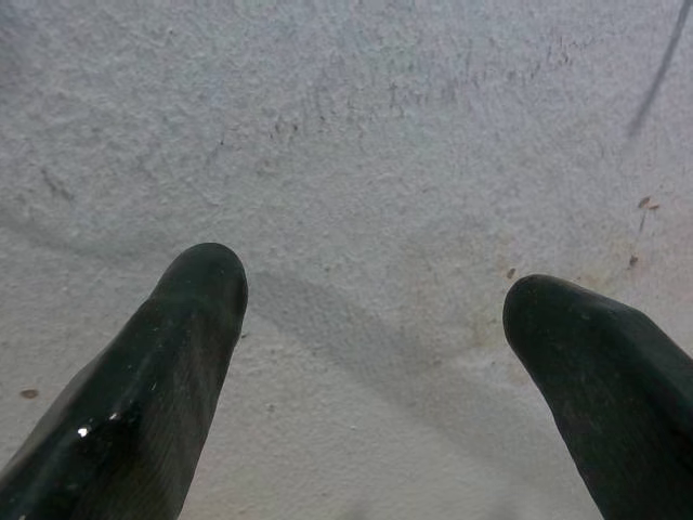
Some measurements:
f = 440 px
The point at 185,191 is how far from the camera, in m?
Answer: Roughly 0.104 meters from the viewpoint.
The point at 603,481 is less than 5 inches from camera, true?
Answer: yes
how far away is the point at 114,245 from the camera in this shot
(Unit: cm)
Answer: It's 10.1 centimeters away.
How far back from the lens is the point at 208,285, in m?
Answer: 0.094 meters or so.
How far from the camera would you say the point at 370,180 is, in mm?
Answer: The point at 370,180 sits about 123 millimeters away.
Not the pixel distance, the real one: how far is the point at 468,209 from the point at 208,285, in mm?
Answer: They're about 83 millimeters apart.
